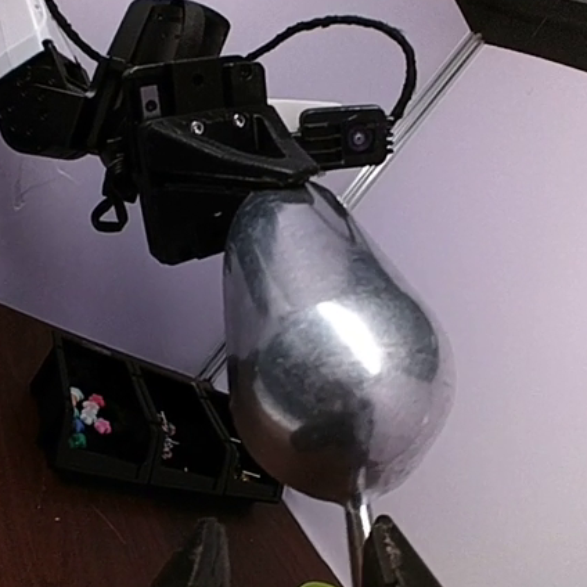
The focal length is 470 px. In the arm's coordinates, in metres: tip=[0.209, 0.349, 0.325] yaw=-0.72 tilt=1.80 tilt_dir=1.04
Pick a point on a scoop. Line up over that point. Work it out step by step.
Scoop: pixel (341, 364)
Where the gripper would land: (295, 537)
Offset right in the image ≈ -0.018 m, ignoring height (the point only appears right of the landing spot because of the viewpoint)
Offset up in the image ≈ 0.002 m
Image right, in the arm's axes = (cos(yaw), sin(yaw)) = (cos(-0.72), sin(-0.72)) = (0.752, -0.659)
Image up, in the arm's axes = (-sin(yaw), cos(yaw)) = (0.659, 0.752)
Move = offset right × image right + offset up × image up = -0.018 × (0.752, -0.659) + 0.002 × (0.659, 0.752) = (-0.012, 0.013) m
New position = tip + move = (0.209, 0.349) + (-0.012, 0.013) = (0.197, 0.362) m
Length of the move = √((-0.012)² + 0.013²) = 0.018 m
Lined up before moving (within 0.02 m)? 0.018 < 0.02, so yes
